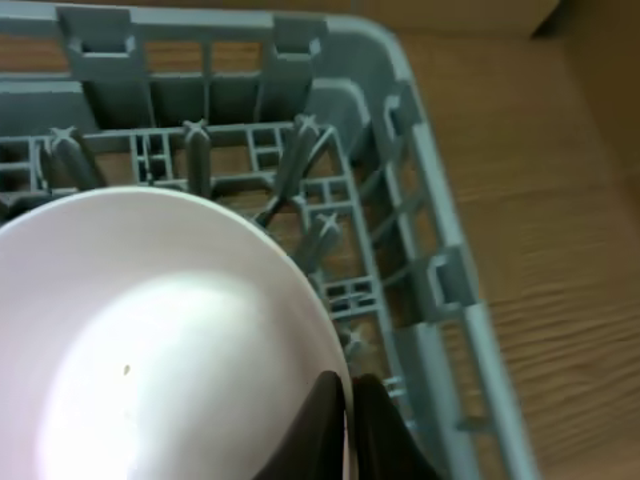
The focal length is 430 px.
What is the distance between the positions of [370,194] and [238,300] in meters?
0.168

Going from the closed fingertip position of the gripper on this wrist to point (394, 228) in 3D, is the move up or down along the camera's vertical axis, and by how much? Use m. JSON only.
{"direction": "up", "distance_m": 0.041}

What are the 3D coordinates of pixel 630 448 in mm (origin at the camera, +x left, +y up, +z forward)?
(-220, -148, 292)

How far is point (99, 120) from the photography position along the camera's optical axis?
258 mm

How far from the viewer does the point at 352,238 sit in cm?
29.5

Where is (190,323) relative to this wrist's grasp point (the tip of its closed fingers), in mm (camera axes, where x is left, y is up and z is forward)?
(46, 9, 42)

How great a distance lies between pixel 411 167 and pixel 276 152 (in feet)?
0.313

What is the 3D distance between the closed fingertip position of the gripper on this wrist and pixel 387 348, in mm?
173

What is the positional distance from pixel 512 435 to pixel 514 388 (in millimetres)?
128

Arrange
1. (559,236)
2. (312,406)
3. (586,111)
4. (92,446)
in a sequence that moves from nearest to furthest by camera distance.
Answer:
(312,406)
(92,446)
(559,236)
(586,111)

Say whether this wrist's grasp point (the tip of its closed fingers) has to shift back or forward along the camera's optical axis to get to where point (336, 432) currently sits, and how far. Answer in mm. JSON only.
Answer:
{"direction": "back", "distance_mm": 23}

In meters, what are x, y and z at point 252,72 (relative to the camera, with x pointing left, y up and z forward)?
(0.038, 0.096, 0.250)

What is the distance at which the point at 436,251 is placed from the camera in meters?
0.210

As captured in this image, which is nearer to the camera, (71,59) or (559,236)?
(71,59)

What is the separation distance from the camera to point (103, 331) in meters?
0.137

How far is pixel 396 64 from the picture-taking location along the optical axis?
234mm

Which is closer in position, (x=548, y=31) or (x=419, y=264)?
(x=419, y=264)

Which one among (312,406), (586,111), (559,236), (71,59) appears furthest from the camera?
(586,111)

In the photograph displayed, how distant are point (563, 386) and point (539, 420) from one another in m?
0.033

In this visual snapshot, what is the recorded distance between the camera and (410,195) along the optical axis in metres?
0.239

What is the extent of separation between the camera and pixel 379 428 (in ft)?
0.219

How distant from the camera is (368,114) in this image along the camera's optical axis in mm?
267

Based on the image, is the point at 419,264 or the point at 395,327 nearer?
the point at 419,264

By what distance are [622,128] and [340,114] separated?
0.872 ft

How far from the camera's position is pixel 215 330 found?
5.31 inches

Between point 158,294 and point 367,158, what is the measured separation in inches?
7.37

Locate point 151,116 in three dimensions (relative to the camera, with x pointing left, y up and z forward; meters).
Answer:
(0.100, 0.074, 0.263)
